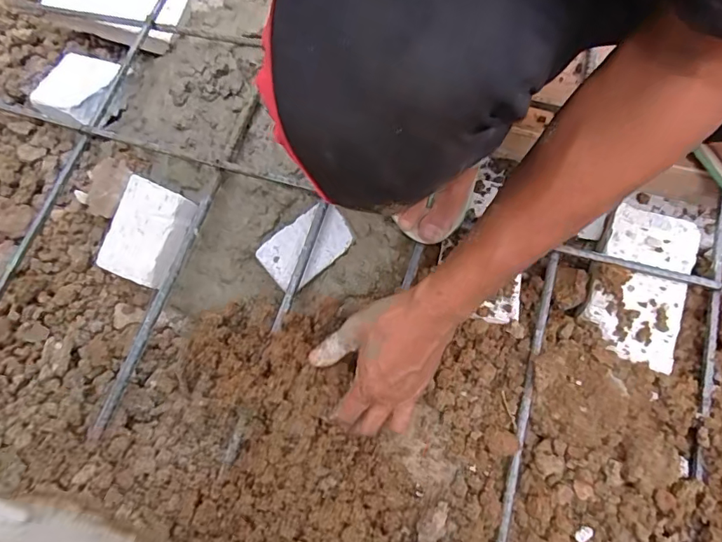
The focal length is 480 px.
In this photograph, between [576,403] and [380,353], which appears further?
[576,403]

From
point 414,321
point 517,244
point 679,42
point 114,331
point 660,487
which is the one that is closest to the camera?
point 679,42

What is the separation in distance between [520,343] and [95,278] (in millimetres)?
536

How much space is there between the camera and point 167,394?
1.859 feet

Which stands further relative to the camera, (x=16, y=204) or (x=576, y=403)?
(x=16, y=204)

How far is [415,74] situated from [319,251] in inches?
16.30

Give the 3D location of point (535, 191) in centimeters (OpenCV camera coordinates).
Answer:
(12.2, -5.5, 33.5)

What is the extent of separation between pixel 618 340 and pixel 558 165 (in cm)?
28.2

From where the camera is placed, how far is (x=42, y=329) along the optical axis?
0.596 m

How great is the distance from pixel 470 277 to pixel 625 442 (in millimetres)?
264

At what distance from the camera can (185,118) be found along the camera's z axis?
0.659 metres

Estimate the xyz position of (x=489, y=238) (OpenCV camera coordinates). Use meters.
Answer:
(0.096, -0.024, 0.358)

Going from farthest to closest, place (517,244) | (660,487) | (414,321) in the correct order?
1. (660,487)
2. (414,321)
3. (517,244)

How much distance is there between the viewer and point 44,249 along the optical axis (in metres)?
0.647

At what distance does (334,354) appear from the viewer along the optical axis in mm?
442

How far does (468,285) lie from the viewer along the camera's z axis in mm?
375

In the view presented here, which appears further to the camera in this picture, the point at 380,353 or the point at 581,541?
the point at 581,541

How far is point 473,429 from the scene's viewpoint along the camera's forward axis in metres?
0.501

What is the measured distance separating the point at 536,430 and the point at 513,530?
9.8 centimetres

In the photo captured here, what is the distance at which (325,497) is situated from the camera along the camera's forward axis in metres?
0.444

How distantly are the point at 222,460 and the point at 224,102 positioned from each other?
45.3cm

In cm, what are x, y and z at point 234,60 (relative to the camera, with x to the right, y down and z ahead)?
(-17.4, -29.0, 67.1)

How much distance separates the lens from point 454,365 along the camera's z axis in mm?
514
